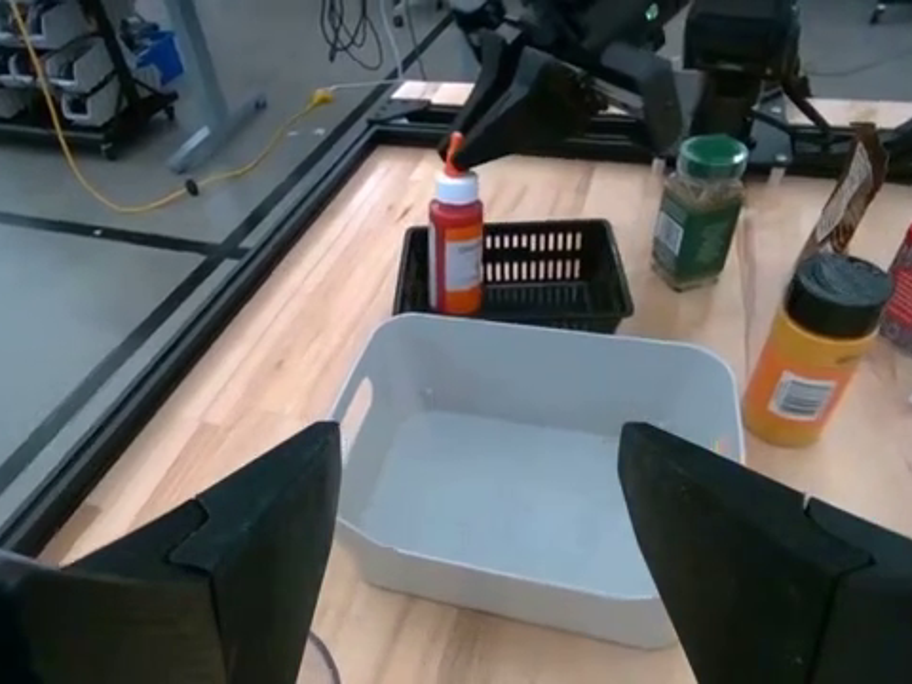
Is the fingertip distance to the orange spice bottle at <455, 209> shorter than 0.14 m? Answer: Nope.
Across and up/down, how far is the grey bin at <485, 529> from where the TCP is pointing? Roughly is fine. Answer: Slide 0.02 m to the right and 0.16 m down.
Please state the horizontal and vertical adjustment that aligns the gripper's axis with the green jar. Roughly is fine. Answer: Move 0.18 m to the right and 0.01 m up.
